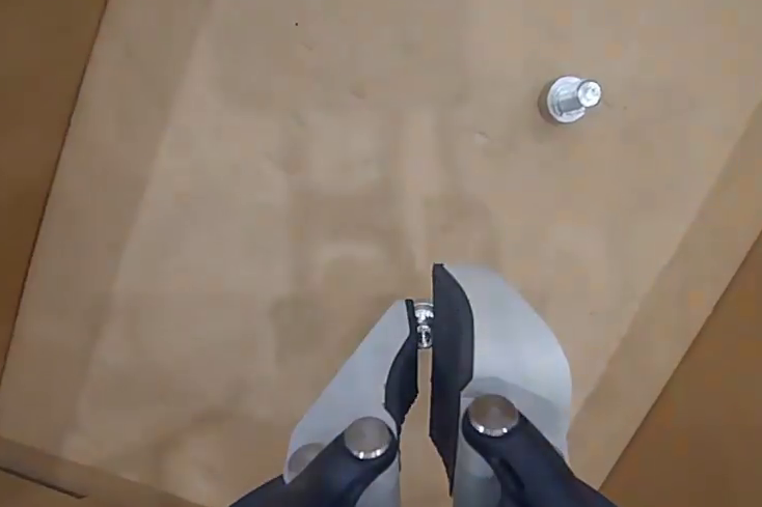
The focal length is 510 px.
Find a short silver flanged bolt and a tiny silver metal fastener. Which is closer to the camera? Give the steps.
Short silver flanged bolt: at (569, 99), depth ≈ 14.3 cm
Tiny silver metal fastener: at (420, 319), depth ≈ 12.1 cm
Compare the depths: 12.1 < 14.3
Answer: tiny silver metal fastener
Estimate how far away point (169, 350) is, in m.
0.155
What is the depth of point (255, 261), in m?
0.152
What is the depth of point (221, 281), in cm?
15.2
